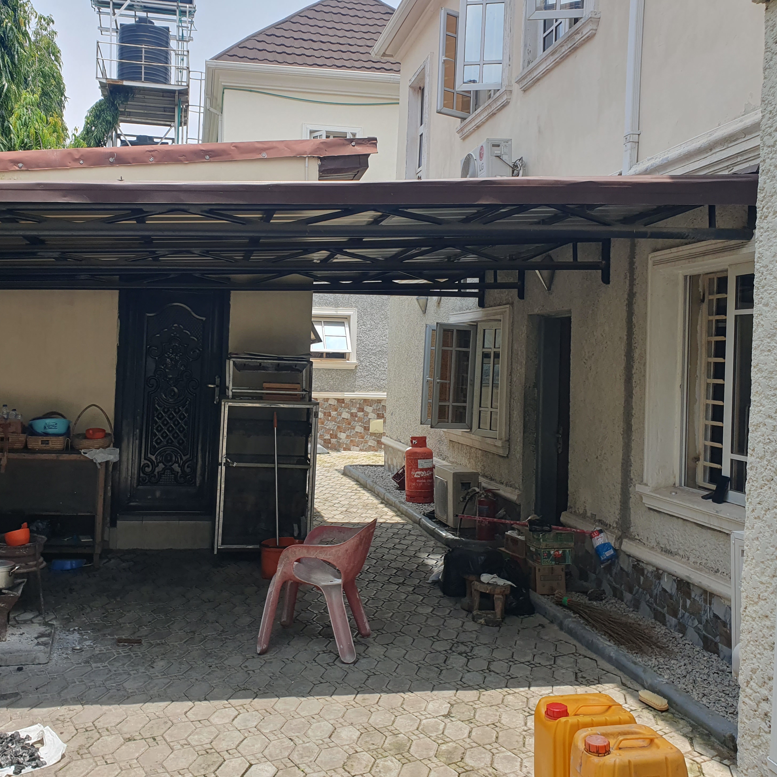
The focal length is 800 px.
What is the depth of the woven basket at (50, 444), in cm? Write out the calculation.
Edges: (26, 443), (67, 444)
Real size ≈ 32.8 cm
Apparent size = √((67 - 26)² + (444 - 443)²) = 41 px
Distance from the camera = focal length × real size / apparent size = 800 × 32.8 / 41 = 640.0 cm
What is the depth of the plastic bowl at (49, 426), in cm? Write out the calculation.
Edges: (28, 424), (69, 424)
Real size ≈ 33.4 cm
Apparent size = 69 - 28 = 41 px
Distance from the camera = focal length × real size / apparent size = 800 × 33.4 / 41 = 651.7 cm
